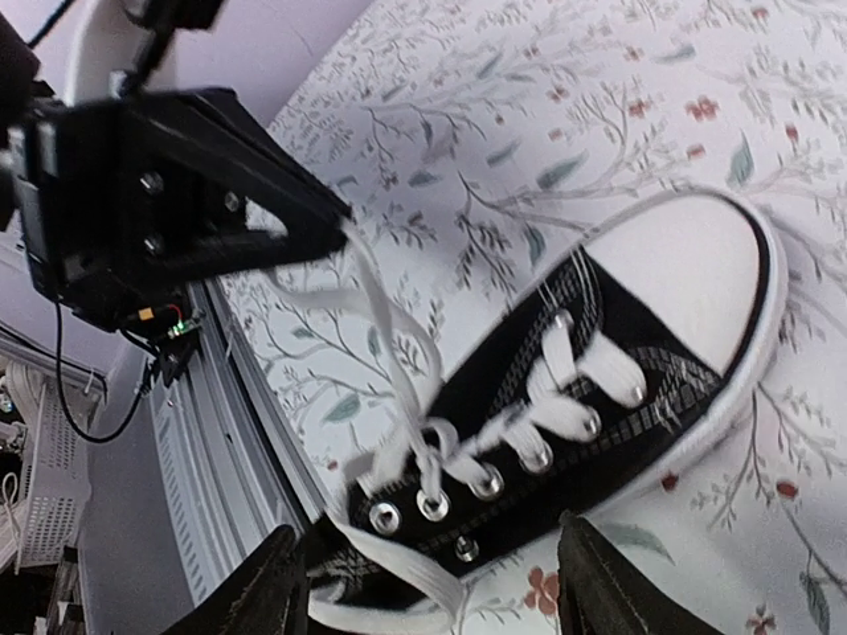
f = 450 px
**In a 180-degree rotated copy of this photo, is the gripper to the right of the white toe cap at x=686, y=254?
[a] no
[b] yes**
[b]

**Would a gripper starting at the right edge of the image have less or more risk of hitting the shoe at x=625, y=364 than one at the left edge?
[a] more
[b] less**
[a]

